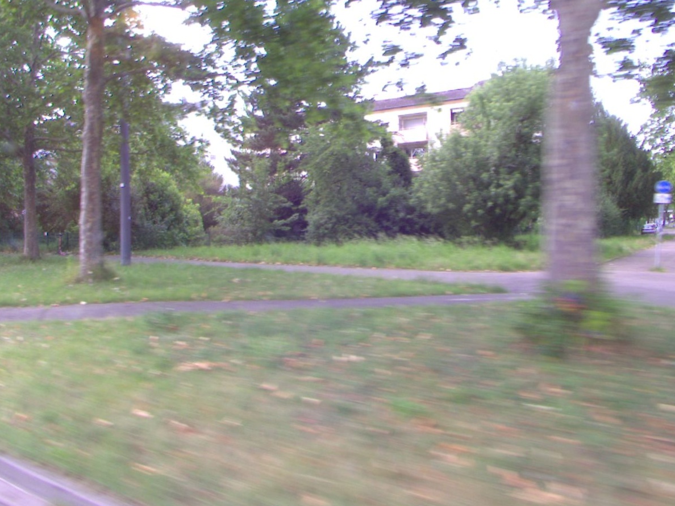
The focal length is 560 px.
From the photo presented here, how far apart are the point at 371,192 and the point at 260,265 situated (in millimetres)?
10862

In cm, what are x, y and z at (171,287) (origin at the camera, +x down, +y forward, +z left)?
(72, 1266, 371)

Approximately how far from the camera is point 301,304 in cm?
1047

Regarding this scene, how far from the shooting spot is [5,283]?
43.5 feet

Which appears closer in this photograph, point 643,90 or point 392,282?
point 643,90

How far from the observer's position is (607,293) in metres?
5.37

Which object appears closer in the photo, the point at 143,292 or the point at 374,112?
the point at 143,292

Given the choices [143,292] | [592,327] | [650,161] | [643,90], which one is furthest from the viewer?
[650,161]

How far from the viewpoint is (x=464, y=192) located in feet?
80.9

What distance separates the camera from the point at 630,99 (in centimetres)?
1038

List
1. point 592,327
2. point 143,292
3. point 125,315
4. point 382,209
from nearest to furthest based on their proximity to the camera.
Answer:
point 592,327 < point 125,315 < point 143,292 < point 382,209

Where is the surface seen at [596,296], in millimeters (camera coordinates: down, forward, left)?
(422, 5606, -2628)

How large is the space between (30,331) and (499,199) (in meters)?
19.1

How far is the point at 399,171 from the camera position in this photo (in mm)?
30817

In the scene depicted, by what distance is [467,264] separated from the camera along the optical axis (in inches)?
717

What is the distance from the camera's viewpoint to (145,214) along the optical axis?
97.2 ft

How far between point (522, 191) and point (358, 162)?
8.31 metres

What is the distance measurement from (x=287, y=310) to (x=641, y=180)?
4338 cm

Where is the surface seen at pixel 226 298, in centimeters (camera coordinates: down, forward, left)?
(86, 1120, 220)

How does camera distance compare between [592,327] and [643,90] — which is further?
[643,90]

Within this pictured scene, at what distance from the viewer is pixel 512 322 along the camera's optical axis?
705cm

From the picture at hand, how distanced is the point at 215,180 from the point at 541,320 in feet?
149

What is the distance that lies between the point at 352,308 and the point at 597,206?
457 cm
